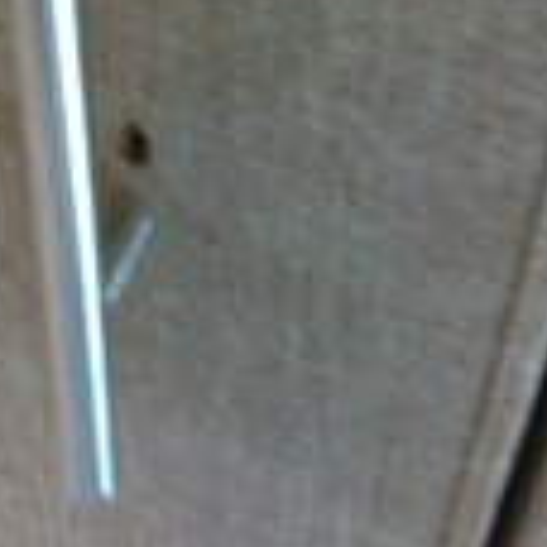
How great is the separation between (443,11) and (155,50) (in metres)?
0.05

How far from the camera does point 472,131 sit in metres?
0.11

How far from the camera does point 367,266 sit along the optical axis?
0.12 meters

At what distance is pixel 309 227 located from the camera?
0.12 meters

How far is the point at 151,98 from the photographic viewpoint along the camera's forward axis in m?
0.12

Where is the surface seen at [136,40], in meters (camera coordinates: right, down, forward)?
(-0.026, -0.033, 0.114)

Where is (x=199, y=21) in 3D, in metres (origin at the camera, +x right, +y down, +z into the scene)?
(-0.014, -0.035, 0.111)

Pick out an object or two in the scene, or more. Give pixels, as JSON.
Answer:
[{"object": "silvery bar handle", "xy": [74, 242]}]

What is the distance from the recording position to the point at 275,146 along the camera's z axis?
0.387ft

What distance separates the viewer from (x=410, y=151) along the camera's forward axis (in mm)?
114

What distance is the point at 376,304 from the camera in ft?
0.42

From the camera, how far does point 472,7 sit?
0.10 metres

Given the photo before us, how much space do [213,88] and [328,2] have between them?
25 mm

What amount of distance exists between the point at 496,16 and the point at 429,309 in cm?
4.6
